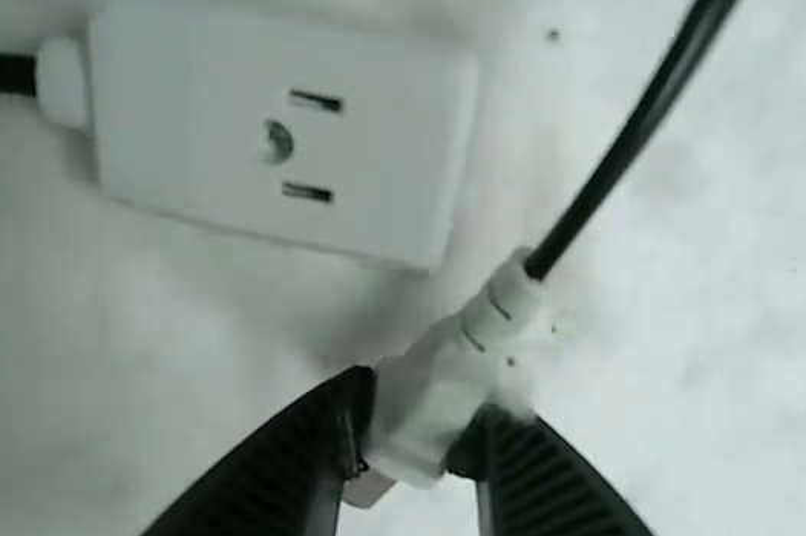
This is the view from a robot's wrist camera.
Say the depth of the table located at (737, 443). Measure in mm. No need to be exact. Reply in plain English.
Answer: About 131 millimetres.
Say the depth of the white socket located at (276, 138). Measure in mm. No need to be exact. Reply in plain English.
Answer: About 91 millimetres.
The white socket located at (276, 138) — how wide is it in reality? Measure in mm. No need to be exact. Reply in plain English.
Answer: Looks like 28 millimetres.
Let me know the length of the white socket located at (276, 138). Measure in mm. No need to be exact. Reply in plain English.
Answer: 56 millimetres end to end.
